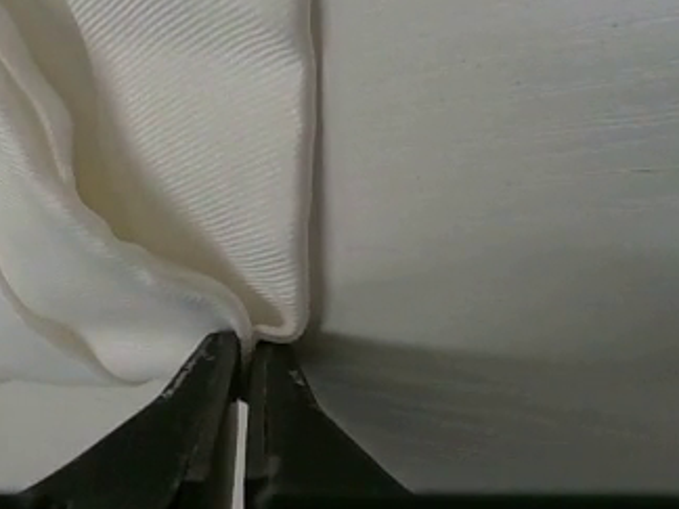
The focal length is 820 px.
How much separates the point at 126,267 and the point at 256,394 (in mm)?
37

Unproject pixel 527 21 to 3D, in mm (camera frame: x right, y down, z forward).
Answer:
(21, -26, 93)

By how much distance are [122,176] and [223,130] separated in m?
0.027

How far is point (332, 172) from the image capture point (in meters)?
0.118

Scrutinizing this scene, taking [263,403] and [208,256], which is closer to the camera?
[263,403]

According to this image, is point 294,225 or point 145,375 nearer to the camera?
point 294,225

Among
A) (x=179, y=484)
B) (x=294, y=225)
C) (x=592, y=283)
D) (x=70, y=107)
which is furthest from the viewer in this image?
(x=70, y=107)

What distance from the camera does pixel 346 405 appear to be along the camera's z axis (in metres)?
0.142

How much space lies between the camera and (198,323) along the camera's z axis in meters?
0.142

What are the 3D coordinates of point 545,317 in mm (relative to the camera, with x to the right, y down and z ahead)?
(27, 8, 109)

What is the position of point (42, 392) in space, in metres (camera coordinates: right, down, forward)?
(-0.081, 0.038, 0.217)

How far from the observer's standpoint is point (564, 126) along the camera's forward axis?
0.317 feet

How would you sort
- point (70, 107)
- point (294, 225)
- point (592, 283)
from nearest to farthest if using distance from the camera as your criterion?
point (592, 283) → point (294, 225) → point (70, 107)

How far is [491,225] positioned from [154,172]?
0.059m

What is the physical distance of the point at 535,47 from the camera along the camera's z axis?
9.4cm

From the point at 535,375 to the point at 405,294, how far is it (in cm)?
2.2

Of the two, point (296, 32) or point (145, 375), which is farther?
point (145, 375)

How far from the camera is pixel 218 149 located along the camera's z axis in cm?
12.6

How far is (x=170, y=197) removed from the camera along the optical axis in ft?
0.449

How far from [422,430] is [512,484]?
1.6 cm

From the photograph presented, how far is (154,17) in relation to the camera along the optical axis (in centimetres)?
12.1

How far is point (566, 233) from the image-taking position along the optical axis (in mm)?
102

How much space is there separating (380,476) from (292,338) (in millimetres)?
52
